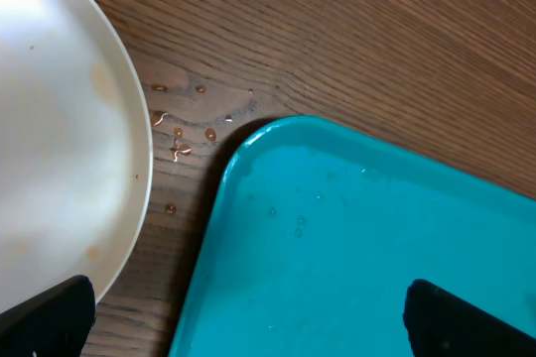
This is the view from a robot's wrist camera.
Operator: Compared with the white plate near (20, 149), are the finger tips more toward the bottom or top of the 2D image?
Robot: The finger tips are closer to the bottom edge than the white plate near (20, 149).
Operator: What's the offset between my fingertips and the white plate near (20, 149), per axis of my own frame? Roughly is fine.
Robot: Looks like 101 mm left, 22 mm up and 62 mm forward.
